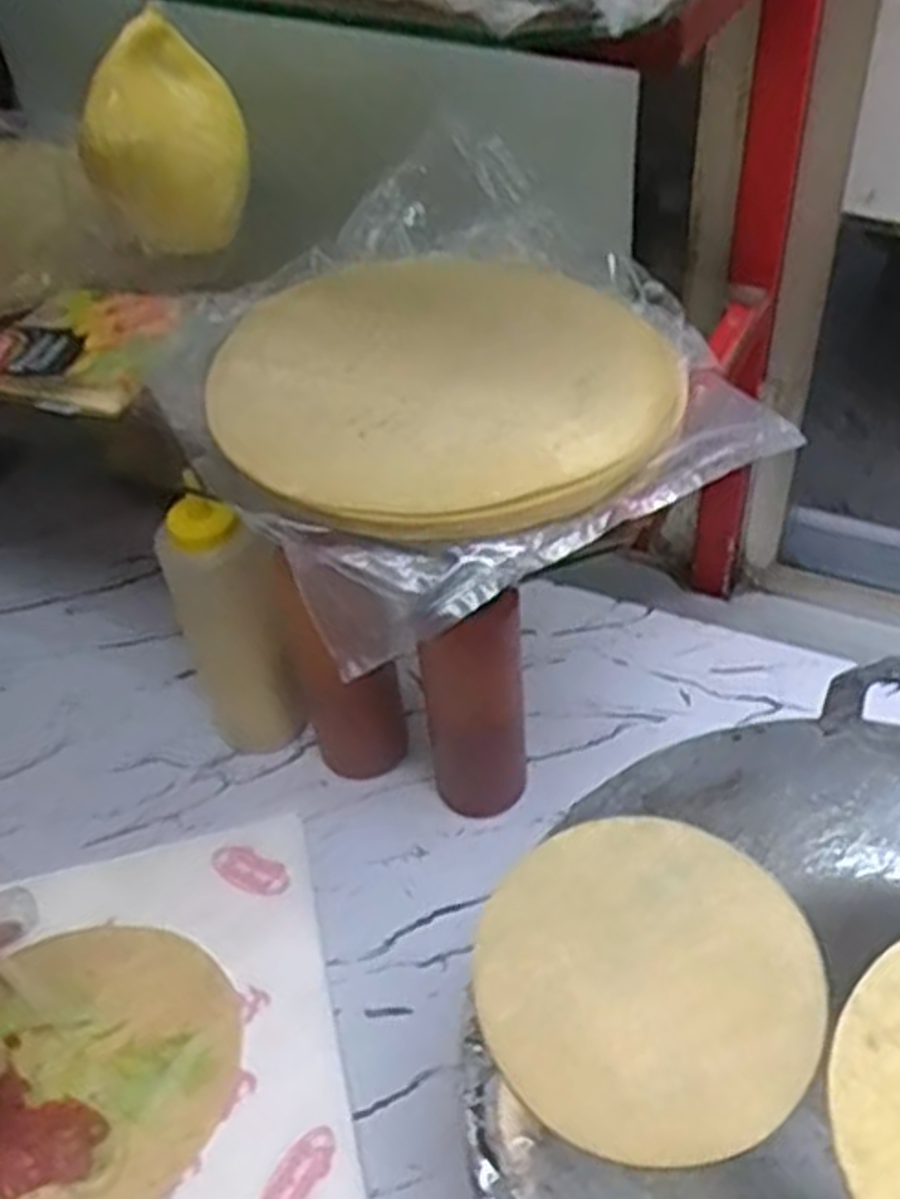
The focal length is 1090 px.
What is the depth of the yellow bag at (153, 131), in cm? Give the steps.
Edges: (153, 6), (153, 254)
Physical size ~ 14.6 cm
Size in the image = 254 - 6 = 248 px
Distance = focal length * physical size / size in the image = 1090 * 14.6 / 248 = 64.2 cm
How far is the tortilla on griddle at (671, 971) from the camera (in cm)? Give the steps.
Edges: (471, 993), (828, 993)
Physical size ~ 15.9 cm
Size in the image = 828 - 471 = 357 px
Distance = focal length * physical size / size in the image = 1090 * 15.9 / 357 = 48.5 cm
